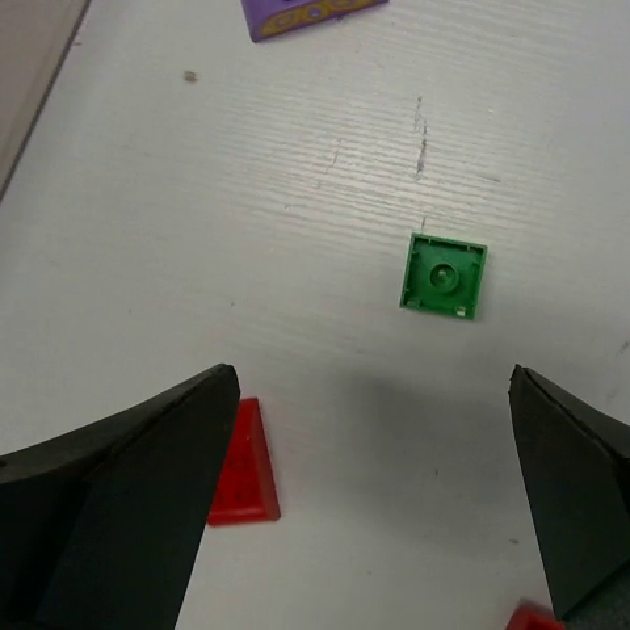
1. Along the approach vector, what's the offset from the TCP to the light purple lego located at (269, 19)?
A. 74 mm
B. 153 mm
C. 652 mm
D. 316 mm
B.
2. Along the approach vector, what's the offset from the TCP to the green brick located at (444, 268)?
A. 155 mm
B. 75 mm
B.
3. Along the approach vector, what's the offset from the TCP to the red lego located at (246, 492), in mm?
7 mm
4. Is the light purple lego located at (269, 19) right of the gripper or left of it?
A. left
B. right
A.
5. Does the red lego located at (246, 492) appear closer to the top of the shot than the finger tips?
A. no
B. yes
A.
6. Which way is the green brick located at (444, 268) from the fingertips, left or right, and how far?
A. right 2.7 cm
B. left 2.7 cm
A.
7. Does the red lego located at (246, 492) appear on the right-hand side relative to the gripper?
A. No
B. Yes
A.
